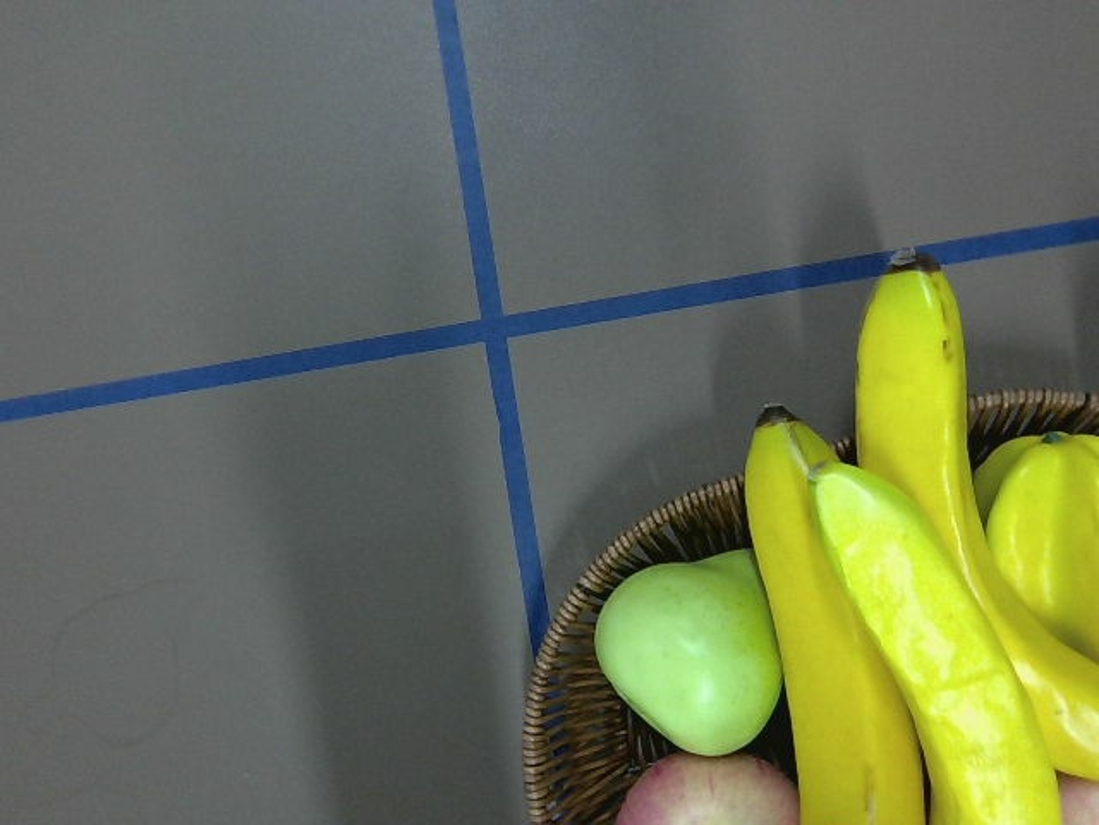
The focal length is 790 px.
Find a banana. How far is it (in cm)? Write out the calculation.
Location: (910, 385)
Opposite edges: (873, 292), (1058, 766)
Apparent size = √((1058 − 873)² + (766 − 292)²) = 509 px
Real size ≈ 16.7 cm
Depth = focal length × real size ÷ apparent size = 790 × 16.7 ÷ 509 = 25.9 cm
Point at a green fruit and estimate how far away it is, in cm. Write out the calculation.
Location: (684, 631)
Opposite edges: (669, 562), (708, 756)
Apparent size = √((708 − 669)² + (756 − 562)²) = 198 px
Real size ≈ 6.9 cm
Depth = focal length × real size ÷ apparent size = 790 × 6.9 ÷ 198 = 27.5 cm
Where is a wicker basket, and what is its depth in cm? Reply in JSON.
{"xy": [589, 748], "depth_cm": 33.2}
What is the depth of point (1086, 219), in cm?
34.2
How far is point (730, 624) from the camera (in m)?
0.279
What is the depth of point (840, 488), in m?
0.243
